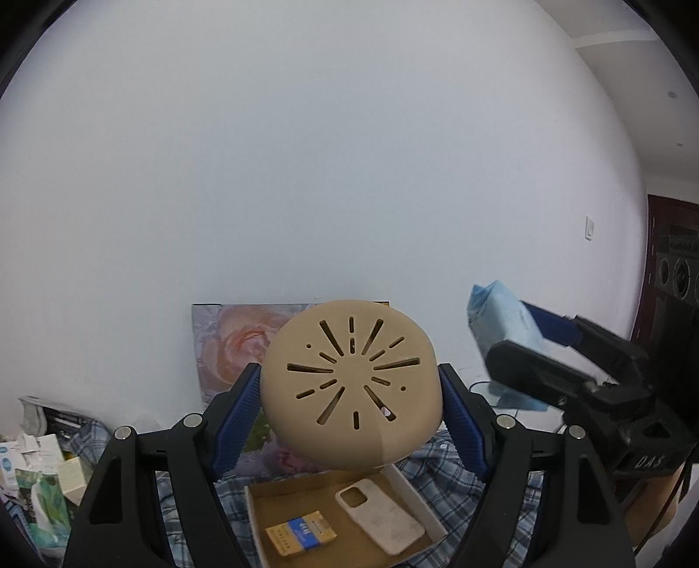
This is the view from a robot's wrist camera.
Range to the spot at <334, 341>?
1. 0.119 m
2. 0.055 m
1.

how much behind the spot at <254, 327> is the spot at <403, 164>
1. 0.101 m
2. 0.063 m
2.

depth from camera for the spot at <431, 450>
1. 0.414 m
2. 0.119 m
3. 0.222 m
1.

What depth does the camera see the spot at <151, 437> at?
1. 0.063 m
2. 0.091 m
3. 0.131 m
1.

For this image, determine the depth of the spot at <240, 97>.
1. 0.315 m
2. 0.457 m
1.

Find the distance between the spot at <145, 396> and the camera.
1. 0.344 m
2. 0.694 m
1.

